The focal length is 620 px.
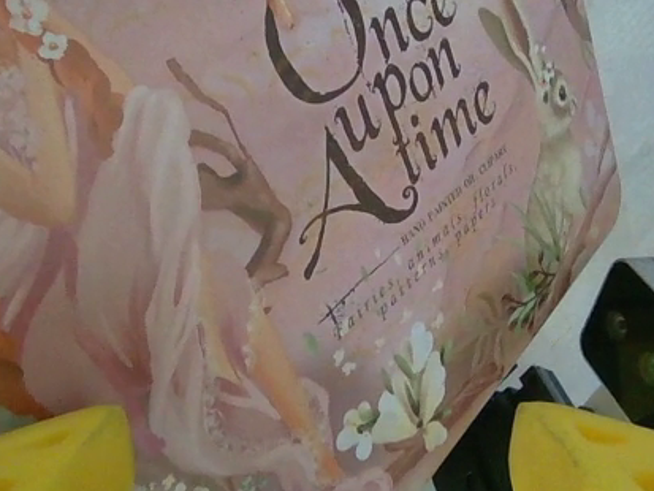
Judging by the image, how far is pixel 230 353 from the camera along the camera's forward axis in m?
0.115

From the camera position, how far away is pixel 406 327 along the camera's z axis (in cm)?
14.9

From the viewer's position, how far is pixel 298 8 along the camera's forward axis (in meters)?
0.117

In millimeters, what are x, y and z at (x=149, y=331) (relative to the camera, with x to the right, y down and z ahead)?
(-29, 14, 103)

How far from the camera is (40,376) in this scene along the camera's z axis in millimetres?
92

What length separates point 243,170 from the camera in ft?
0.369

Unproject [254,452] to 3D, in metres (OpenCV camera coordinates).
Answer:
(-0.014, 0.039, 0.120)

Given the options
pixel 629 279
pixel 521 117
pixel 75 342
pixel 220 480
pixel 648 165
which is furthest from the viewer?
pixel 648 165

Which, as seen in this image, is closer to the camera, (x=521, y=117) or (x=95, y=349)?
(x=95, y=349)

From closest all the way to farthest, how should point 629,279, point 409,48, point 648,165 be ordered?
point 409,48, point 629,279, point 648,165

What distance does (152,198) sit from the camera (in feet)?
0.331

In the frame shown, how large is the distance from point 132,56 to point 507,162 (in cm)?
10.6

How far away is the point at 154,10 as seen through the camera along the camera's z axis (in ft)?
0.323

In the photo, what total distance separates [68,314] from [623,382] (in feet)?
0.568

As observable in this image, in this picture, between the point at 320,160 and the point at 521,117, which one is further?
the point at 521,117

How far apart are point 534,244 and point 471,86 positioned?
54 mm

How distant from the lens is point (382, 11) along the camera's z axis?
131 mm

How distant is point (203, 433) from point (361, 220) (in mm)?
53

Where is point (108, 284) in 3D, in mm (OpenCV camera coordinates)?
(-34, 6, 97)

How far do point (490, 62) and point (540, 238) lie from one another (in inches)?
2.19

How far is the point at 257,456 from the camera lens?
12.1 centimetres

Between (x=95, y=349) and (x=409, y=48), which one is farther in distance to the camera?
(x=409, y=48)
